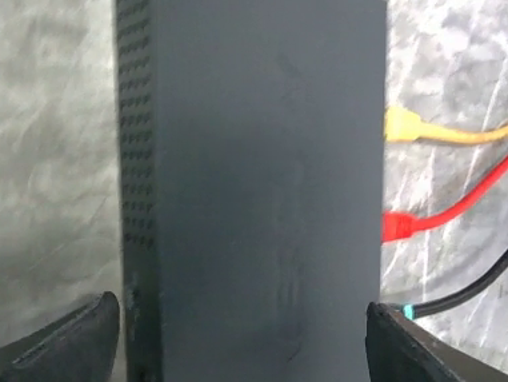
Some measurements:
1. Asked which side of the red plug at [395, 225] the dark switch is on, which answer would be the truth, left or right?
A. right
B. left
B.
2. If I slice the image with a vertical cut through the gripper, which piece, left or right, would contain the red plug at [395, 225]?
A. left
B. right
B.
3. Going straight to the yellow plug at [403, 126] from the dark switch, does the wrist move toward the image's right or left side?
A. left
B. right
B.
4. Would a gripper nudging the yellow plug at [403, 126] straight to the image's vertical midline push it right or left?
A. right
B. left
B.
